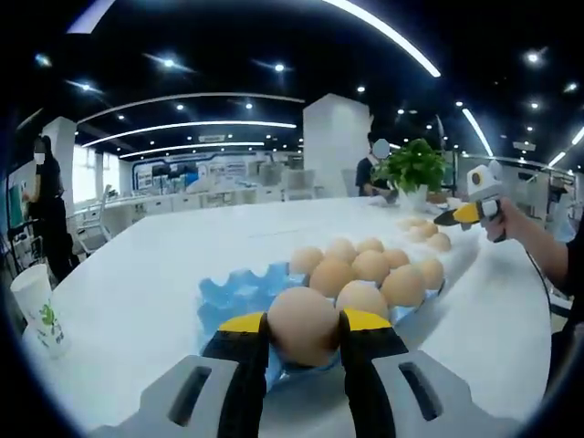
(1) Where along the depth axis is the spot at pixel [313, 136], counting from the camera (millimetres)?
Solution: Looks like 3707 mm.
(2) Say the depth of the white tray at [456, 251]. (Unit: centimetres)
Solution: That's 23.2 cm.
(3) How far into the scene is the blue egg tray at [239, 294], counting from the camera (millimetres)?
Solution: Somewhere near 157 mm.
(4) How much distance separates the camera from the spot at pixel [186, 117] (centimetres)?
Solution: Roughly 365.5 cm.
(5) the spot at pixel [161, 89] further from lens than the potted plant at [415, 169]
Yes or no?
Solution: Yes
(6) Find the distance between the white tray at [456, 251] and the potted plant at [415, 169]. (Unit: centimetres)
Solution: ~58.4 cm
